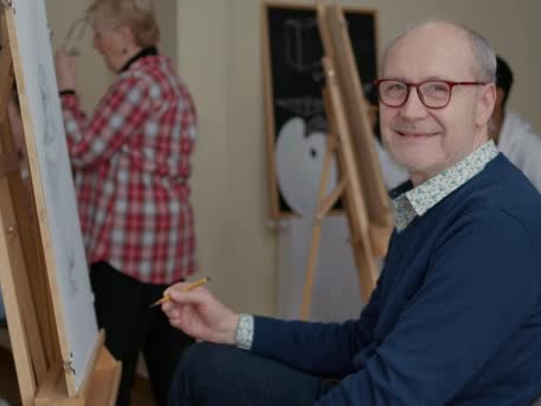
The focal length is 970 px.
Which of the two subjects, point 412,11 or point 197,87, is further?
point 412,11

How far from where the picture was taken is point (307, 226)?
3926 millimetres

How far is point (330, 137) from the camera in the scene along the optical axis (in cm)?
308

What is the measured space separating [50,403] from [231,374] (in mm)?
333

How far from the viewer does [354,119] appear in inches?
120

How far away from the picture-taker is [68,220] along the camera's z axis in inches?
74.5

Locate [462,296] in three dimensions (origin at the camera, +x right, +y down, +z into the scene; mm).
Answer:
(263, 128, 1334)

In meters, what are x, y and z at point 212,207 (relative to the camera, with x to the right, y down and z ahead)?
(-0.23, 0.02, 3.94)

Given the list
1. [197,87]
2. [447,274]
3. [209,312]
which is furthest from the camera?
[197,87]

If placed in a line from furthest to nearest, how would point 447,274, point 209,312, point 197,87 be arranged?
point 197,87
point 209,312
point 447,274

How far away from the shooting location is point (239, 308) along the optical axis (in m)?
4.12

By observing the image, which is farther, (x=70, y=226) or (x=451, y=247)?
(x=70, y=226)

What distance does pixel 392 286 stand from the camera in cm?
158

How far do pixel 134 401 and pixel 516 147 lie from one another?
5.83 ft

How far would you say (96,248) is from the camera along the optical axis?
2.70 m

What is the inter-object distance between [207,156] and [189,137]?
1096 mm

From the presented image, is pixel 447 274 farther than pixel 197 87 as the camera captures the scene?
No

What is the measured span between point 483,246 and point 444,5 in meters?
3.62

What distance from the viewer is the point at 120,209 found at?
2719mm

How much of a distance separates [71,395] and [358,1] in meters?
3.22

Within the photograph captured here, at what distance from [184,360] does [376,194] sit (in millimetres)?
1271

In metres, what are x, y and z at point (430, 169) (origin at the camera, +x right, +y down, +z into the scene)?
(0.25, -0.05, 1.52)

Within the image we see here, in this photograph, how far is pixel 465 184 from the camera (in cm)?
148
